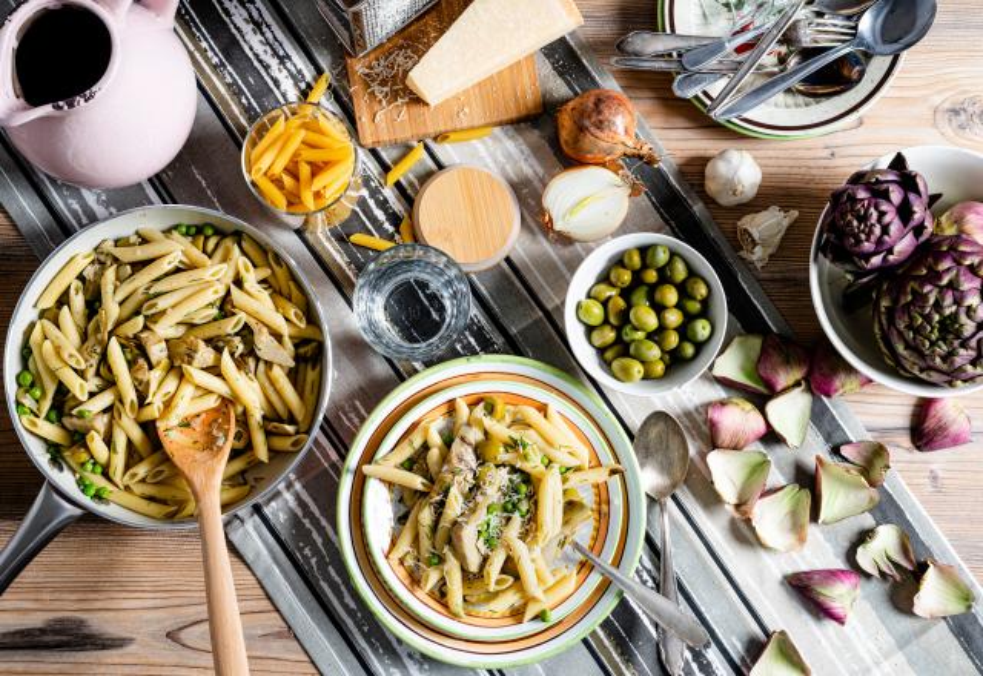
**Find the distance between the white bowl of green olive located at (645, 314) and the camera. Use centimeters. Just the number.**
111.1

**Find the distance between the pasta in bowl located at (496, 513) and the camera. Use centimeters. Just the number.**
109.3

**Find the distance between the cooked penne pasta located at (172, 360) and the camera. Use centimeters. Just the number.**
110.5

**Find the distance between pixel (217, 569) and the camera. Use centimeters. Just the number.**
103.9

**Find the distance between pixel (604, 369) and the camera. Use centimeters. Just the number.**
113.2

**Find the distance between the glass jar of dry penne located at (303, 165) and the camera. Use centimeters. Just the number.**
111.6

